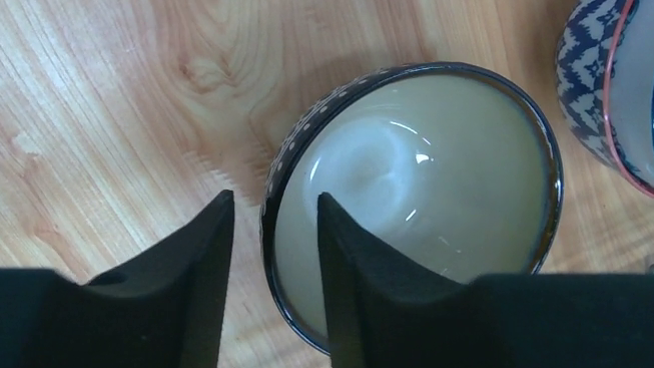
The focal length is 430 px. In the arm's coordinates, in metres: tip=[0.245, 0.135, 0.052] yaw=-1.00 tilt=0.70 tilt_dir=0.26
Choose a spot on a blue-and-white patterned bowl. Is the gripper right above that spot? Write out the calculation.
Blue-and-white patterned bowl: at (594, 19)
Where the gripper would land: (273, 200)
Gap right in the picture ≈ 0.124 m
Gap up in the picture ≈ 0.064 m
Picture right, in the arm's axes = (cos(yaw), sin(yaw)) = (cos(-1.00), sin(-1.00)) = (0.540, -0.841)
Picture up, in the arm's axes = (-sin(yaw), cos(yaw)) = (0.841, 0.540)
Move = gap right × picture right + gap up × picture up = 0.124 × (0.540, -0.841) + 0.064 × (0.841, 0.540) = (0.121, -0.070) m
Goal = tip + move = (0.245, 0.135) + (0.121, -0.070) = (0.366, 0.065) m
Distance to move = √(0.121² + (-0.070)²) = 0.140 m
Lined up (within 0.02 m)? 0.140 ≥ 0.02, so no
